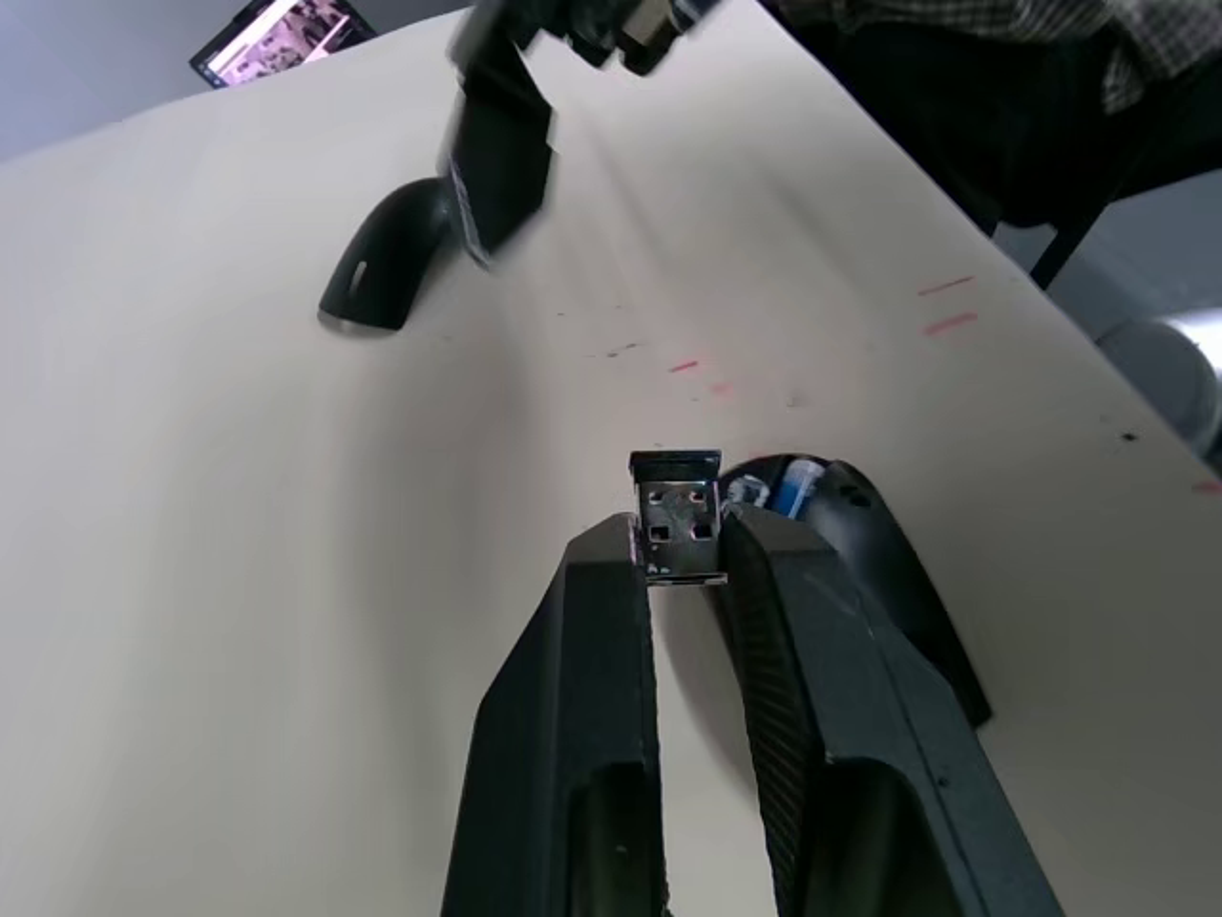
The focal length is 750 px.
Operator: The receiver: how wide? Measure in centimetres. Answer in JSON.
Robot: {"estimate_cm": 1.1}
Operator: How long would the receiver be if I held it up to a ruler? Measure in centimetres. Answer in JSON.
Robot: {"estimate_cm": 1.9}
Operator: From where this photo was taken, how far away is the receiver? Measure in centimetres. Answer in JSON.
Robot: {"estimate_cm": 10.3}
